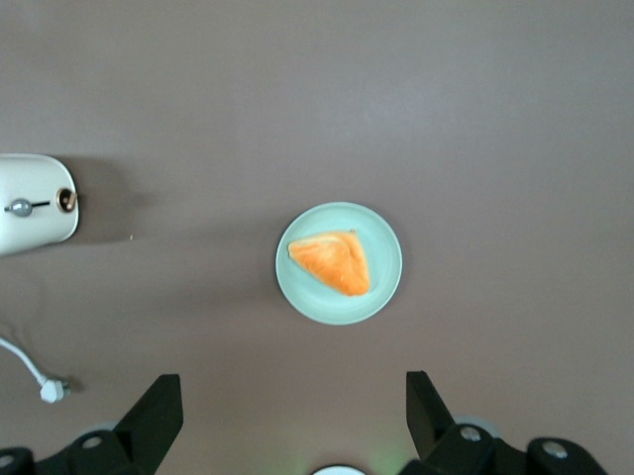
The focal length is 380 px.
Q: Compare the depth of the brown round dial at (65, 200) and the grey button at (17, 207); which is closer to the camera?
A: grey button
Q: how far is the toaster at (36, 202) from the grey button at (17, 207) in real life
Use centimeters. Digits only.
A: 4.7
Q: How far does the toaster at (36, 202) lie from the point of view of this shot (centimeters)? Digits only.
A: 51.7
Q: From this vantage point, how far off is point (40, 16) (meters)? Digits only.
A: 0.561
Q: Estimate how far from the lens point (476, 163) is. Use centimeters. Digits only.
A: 59.6
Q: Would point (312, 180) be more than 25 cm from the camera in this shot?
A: Yes.
